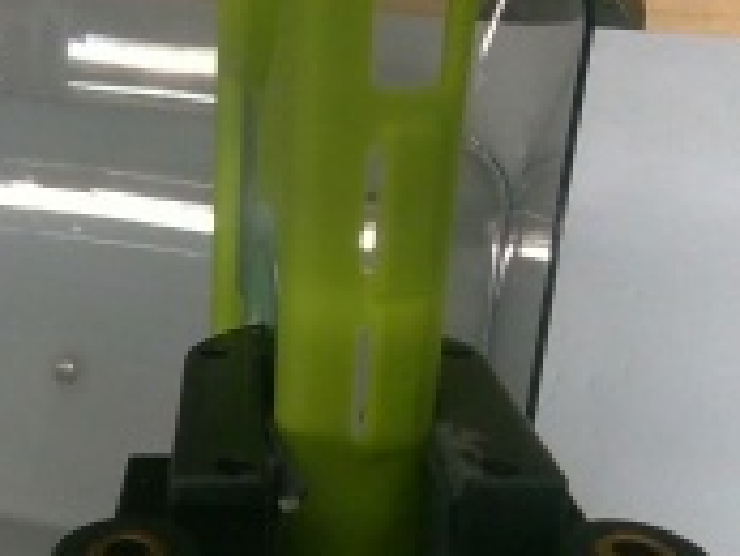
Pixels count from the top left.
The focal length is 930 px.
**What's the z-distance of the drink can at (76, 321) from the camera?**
Drink can not found.

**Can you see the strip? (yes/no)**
Yes.

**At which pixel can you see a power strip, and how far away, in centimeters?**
Not in this picture.

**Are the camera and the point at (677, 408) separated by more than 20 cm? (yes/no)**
Yes.

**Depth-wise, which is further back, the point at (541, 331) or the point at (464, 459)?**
The point at (541, 331).

